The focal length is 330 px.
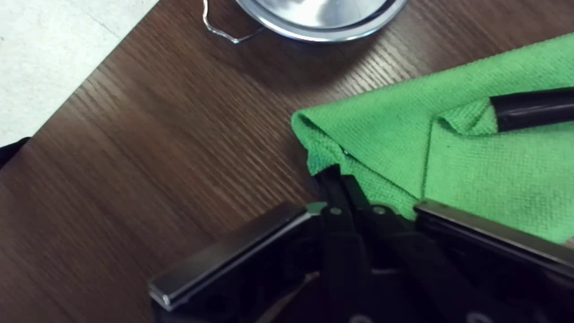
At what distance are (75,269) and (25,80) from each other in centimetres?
113.4

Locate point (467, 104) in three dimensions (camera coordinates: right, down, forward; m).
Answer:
(0.097, -0.032, 0.178)

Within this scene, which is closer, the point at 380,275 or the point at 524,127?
the point at 380,275

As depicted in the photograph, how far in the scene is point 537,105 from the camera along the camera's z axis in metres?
0.17

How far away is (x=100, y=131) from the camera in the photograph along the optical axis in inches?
8.03

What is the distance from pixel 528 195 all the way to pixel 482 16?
103mm

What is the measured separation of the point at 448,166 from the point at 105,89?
20.9 cm

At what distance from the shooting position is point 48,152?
206 millimetres

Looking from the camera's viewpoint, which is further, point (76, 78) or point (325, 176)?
point (76, 78)

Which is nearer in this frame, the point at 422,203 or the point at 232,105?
the point at 422,203

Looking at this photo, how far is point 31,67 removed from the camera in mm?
1036

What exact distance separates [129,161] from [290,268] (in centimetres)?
13.3

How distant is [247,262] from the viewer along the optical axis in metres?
0.10

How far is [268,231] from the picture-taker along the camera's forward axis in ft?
0.36

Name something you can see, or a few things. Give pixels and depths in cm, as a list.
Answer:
- towel (381, 117): 17.4 cm

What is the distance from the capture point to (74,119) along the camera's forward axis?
205 millimetres

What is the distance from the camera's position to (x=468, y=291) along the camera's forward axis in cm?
7.8

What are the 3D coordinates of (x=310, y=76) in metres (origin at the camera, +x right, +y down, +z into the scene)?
(0.014, -0.051, 0.194)
